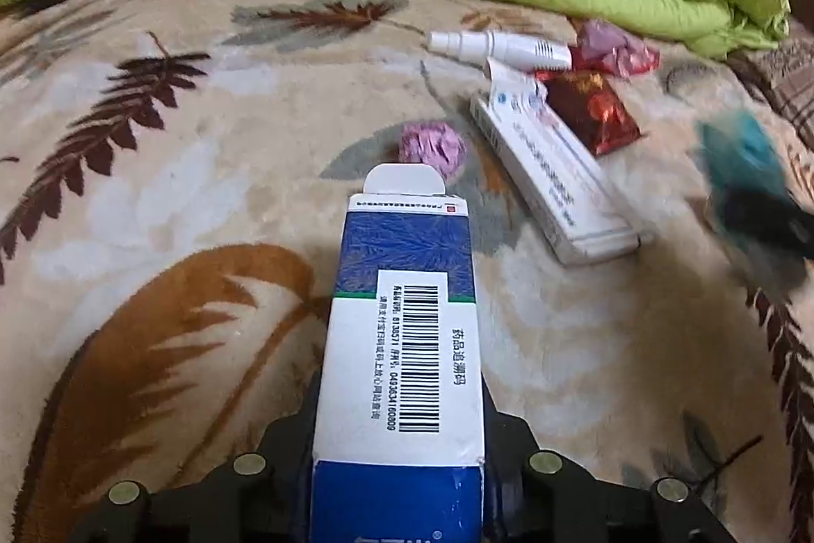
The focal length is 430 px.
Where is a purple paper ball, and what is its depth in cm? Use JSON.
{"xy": [432, 147], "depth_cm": 17.5}
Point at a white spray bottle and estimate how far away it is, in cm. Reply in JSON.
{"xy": [498, 49], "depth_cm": 24.7}
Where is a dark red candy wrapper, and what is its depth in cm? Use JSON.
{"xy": [592, 112], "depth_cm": 22.1}
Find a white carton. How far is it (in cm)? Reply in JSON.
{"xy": [554, 178], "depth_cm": 18.7}
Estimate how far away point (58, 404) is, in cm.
9.7
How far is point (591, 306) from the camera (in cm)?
15.9
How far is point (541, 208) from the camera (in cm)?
17.9
